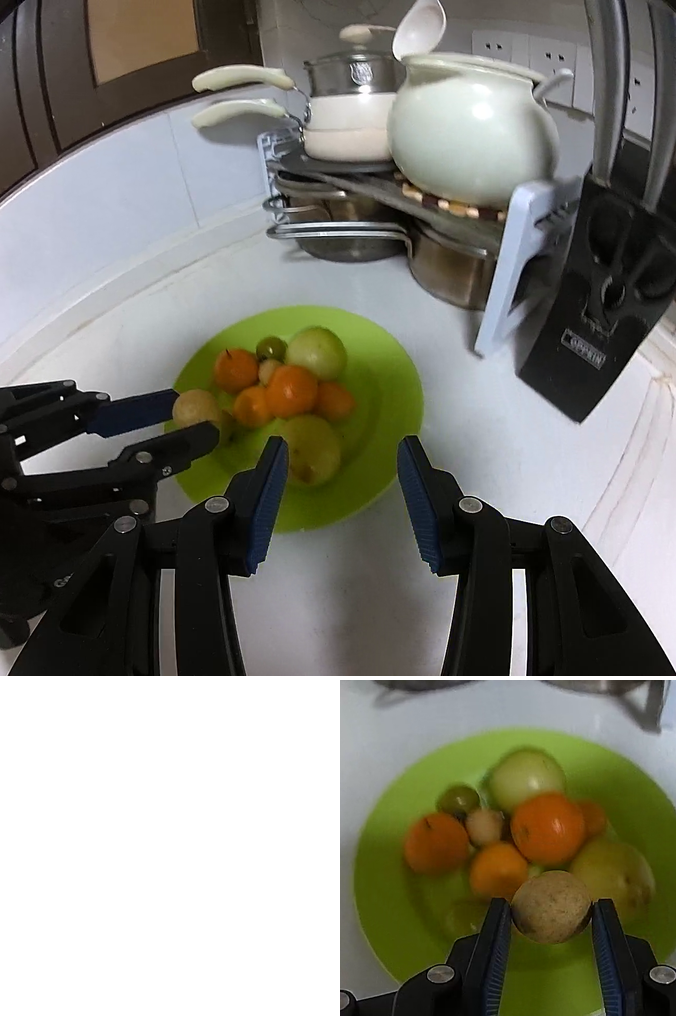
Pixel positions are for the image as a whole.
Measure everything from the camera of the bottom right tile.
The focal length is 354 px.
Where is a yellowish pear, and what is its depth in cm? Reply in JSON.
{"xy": [615, 877], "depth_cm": 16.8}
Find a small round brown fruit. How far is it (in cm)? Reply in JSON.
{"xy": [549, 904], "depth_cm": 11.3}
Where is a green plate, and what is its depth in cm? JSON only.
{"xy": [382, 889], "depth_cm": 19.6}
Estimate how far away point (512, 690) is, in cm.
35.7
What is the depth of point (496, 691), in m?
0.36
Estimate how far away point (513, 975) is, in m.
0.17
